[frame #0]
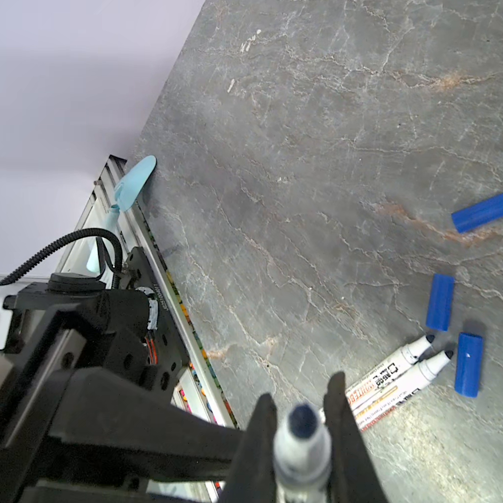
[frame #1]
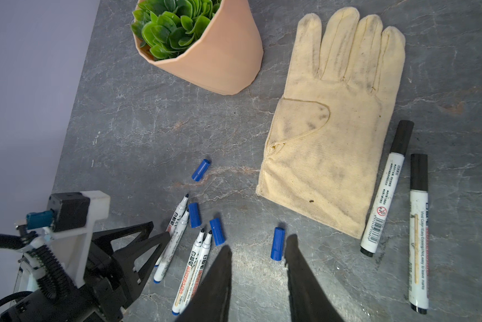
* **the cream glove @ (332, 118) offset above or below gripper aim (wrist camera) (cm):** up: 1.6
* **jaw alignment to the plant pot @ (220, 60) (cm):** left: 4.0; up: 7.6
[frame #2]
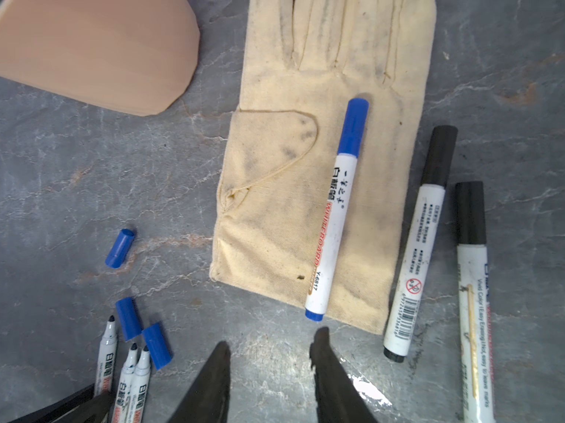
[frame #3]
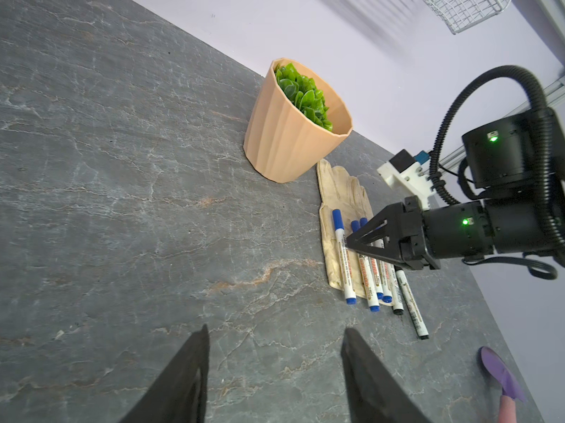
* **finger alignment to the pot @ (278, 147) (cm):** right: 1.6; up: 1.4
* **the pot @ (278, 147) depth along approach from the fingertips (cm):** 25.6
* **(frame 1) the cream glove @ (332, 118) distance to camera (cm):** 22.8
